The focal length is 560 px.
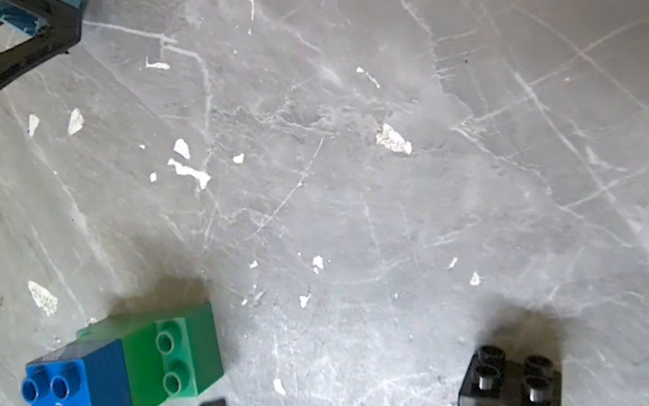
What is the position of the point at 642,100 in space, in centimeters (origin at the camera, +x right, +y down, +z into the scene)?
(11.0, -3.4, 18.7)

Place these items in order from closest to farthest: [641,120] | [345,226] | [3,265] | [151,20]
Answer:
[641,120], [345,226], [151,20], [3,265]

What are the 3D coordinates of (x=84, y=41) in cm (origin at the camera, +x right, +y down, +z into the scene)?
(-12.1, -7.7, 27.7)

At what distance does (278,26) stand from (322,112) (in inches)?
1.61

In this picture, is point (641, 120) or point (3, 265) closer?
point (641, 120)

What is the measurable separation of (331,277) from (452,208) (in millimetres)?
59

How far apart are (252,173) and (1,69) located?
11.1 cm

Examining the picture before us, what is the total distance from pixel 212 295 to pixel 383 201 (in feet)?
0.30

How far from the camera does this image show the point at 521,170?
20.6 cm

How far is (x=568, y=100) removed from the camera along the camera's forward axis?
0.20 m

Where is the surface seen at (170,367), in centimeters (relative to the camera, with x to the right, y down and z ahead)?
(-6.5, 6.3, 25.3)

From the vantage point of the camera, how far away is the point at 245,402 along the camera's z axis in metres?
0.27

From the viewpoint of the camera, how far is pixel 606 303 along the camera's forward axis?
20.2 centimetres

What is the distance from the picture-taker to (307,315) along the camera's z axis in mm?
249

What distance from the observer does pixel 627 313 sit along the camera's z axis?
0.20 m

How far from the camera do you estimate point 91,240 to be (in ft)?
0.95

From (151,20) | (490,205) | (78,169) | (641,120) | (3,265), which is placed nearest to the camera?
(641,120)

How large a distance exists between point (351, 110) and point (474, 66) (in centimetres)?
5.2

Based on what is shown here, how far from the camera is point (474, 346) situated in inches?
8.77

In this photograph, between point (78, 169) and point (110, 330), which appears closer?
point (110, 330)

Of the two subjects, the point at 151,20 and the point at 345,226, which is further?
the point at 151,20

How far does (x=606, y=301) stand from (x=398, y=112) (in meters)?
0.10

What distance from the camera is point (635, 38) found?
0.606ft
